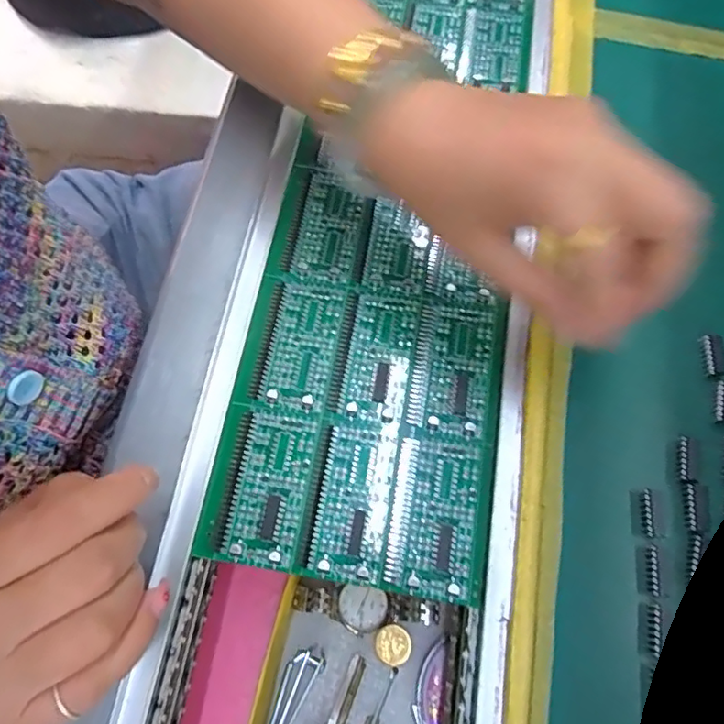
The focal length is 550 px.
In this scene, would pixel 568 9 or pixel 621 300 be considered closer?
pixel 621 300

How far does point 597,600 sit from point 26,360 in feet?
0.897

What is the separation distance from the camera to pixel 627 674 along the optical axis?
0.216m

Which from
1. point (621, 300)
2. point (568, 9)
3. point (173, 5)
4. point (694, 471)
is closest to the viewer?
point (621, 300)

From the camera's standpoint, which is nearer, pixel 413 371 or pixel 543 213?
pixel 543 213

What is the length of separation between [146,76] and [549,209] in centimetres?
59.7

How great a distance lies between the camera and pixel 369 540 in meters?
0.240

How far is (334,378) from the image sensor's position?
0.870ft

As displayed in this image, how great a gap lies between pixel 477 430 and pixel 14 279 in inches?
8.66

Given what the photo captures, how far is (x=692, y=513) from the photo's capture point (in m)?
0.227

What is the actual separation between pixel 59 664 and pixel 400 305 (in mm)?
201

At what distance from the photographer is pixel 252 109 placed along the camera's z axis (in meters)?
0.299

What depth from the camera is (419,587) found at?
0.764ft

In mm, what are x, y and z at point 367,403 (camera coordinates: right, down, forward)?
(3, 20, 260)

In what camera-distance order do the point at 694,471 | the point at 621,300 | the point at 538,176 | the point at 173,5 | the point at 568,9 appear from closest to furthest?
the point at 538,176 < the point at 621,300 < the point at 694,471 < the point at 173,5 < the point at 568,9

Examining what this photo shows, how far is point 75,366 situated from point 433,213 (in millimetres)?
202

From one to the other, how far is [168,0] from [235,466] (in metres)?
0.227

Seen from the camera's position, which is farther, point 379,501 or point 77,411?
point 77,411

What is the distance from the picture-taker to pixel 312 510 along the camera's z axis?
24.5 centimetres

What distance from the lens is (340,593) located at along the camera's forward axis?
293 mm

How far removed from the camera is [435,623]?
0.952ft

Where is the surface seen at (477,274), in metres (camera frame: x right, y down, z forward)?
(0.060, -0.045, 0.282)

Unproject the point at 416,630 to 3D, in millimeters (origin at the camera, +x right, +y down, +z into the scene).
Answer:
(29, 145, 294)
